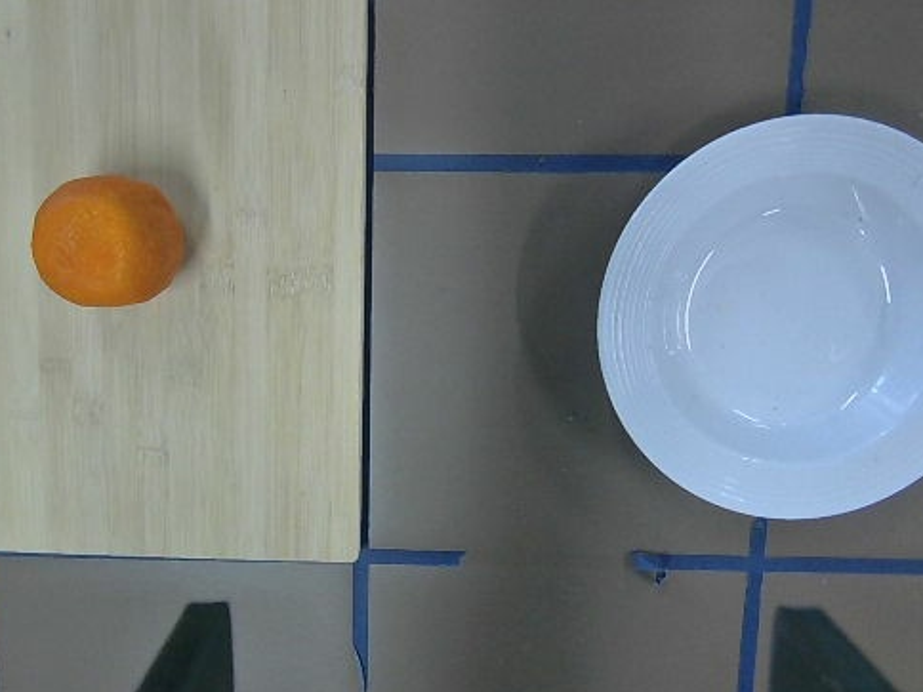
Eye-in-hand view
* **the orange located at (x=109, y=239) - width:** 8.0 centimetres
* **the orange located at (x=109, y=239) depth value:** 44.1 centimetres
